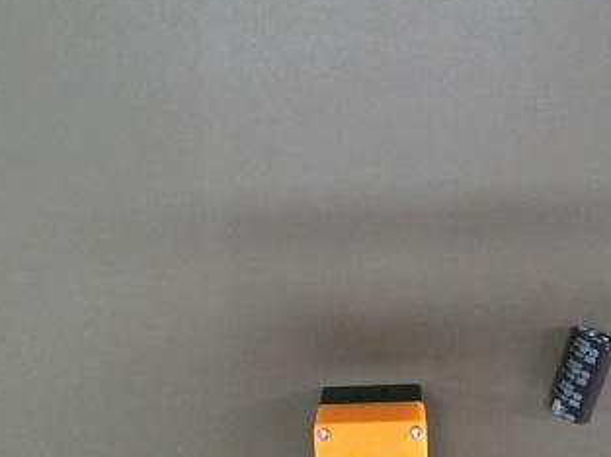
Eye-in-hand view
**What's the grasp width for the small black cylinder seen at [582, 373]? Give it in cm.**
about 3cm

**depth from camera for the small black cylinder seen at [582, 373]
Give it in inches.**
about 20in

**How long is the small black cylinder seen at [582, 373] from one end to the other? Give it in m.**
about 0.07m

